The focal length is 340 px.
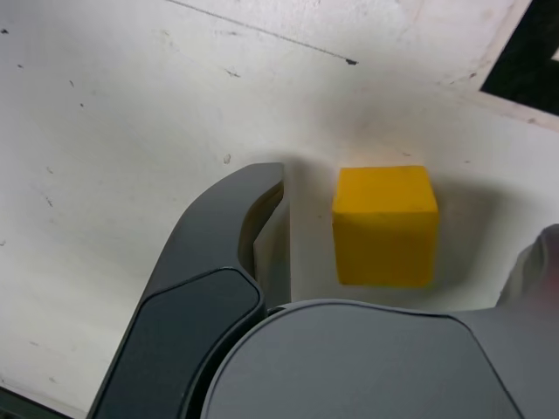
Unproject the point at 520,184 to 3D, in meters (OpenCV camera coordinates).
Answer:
(0.108, -0.011, 0.150)

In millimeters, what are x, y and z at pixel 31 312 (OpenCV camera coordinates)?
(-212, 89, 293)

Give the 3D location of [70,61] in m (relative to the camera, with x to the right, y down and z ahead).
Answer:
(-0.100, -0.072, 0.164)

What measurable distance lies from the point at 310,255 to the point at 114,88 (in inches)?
5.28

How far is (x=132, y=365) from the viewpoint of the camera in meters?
0.060

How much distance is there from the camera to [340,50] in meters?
0.137

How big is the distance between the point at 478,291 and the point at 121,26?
0.729 ft

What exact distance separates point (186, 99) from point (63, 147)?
0.281ft

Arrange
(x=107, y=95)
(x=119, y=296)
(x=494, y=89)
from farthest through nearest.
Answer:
1. (x=119, y=296)
2. (x=107, y=95)
3. (x=494, y=89)

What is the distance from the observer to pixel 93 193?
205 mm

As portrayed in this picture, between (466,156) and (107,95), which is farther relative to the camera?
(107,95)

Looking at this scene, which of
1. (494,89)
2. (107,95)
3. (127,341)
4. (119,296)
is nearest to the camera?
(127,341)

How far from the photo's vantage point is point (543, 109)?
133mm

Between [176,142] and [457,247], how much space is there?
15.3 cm

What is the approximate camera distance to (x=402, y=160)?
0.510 feet

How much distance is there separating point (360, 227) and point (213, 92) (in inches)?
3.56

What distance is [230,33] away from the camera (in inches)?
5.61

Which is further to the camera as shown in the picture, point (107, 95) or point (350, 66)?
point (107, 95)

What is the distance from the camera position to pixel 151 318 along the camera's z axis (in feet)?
0.222

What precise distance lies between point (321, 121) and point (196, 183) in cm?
7.6

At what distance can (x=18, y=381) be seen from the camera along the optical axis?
0.376 metres

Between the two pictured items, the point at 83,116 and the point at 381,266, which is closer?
the point at 381,266

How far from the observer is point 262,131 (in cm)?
16.2
